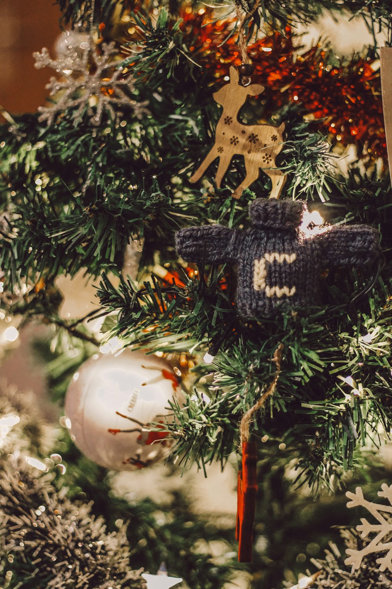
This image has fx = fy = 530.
Tip to tip, the knitted mini sweater ornament @ (278, 255) measures about 11.1 centimetres.
Side to side, the width of the wooden reindeer ornament @ (244, 140) is about 6.4 centimetres.
From the camera's viewpoint, the closer of the knitted mini sweater ornament @ (278, 255) and the white glass bauble @ (120, 408) is the knitted mini sweater ornament.
Measured end to end, the silver glitter snowflake ornament @ (88, 83) is approximately 8.5 centimetres.
The real-world width of the white glass bauble @ (120, 408) is close to 8.1 centimetres.
The camera sees the silver glitter snowflake ornament @ (88, 83) at a depth of 36.4 centimetres.
